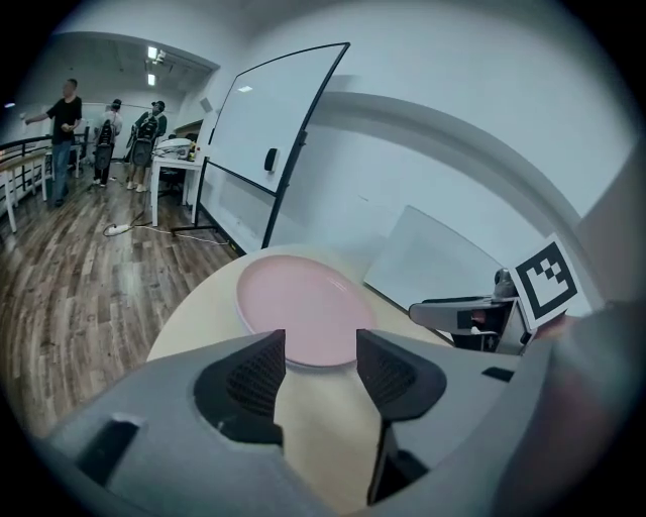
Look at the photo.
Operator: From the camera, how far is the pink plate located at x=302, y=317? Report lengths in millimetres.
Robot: Estimated at 252 mm.
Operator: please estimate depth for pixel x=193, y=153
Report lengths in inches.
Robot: The depth is 54.6 in.
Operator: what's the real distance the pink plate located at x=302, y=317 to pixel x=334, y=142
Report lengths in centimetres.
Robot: It's about 98.3 cm.
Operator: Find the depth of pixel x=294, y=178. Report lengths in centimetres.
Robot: I'd estimate 99.4 cm.
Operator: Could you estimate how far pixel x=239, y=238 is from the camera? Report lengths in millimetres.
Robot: Looks like 1436 mm.
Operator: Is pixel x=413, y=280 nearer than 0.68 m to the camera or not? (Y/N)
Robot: Y
